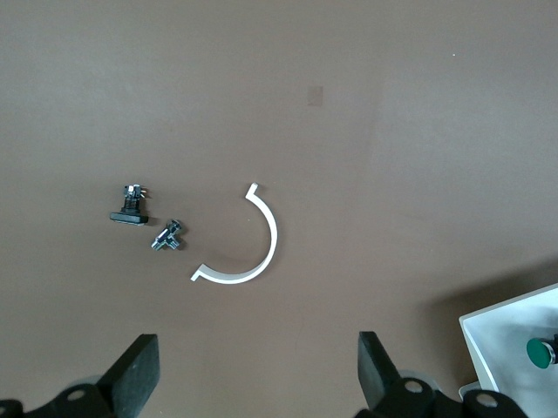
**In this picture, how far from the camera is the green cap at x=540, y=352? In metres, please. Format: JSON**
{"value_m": 0.54}

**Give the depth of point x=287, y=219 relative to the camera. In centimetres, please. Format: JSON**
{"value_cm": 56}

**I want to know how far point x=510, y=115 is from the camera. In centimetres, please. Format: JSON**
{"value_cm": 51}

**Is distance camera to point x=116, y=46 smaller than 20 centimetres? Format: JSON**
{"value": false}

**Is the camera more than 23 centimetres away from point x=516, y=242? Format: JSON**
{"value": true}

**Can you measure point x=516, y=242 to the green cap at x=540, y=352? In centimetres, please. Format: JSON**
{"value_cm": 18}

